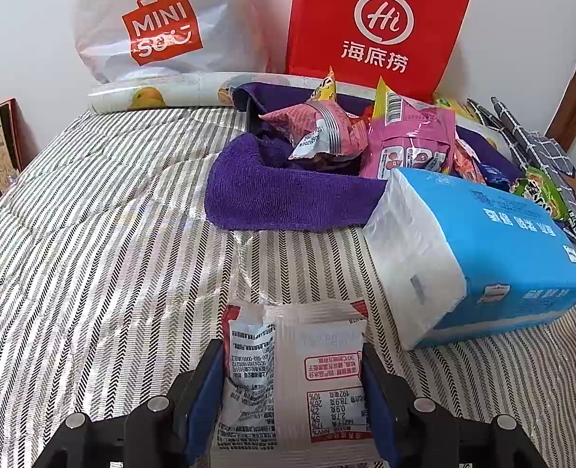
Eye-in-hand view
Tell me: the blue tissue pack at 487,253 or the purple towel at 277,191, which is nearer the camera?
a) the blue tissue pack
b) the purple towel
a) the blue tissue pack
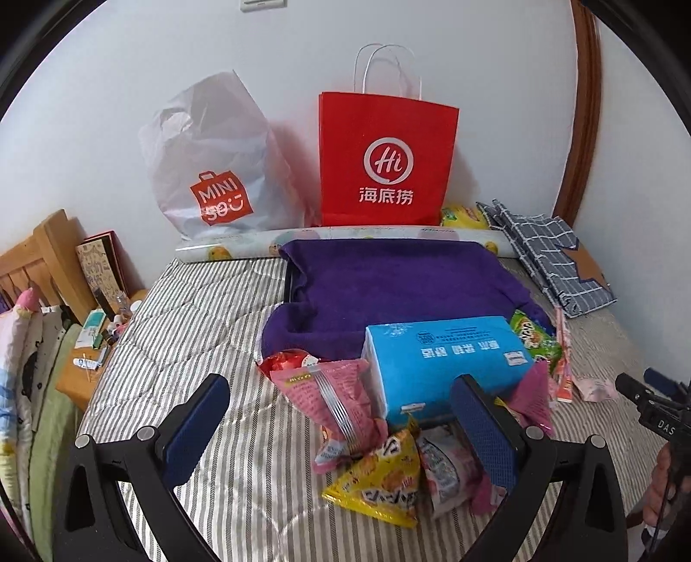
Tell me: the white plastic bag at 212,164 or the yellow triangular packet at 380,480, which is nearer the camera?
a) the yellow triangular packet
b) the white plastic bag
a) the yellow triangular packet
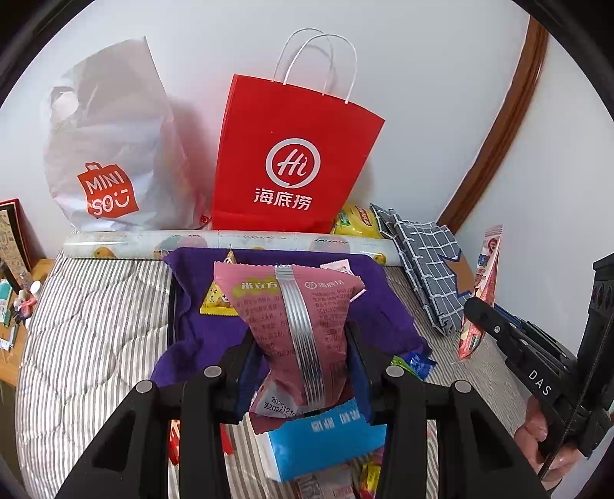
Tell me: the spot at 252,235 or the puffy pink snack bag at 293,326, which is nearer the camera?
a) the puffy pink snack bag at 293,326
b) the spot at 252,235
a) the puffy pink snack bag at 293,326
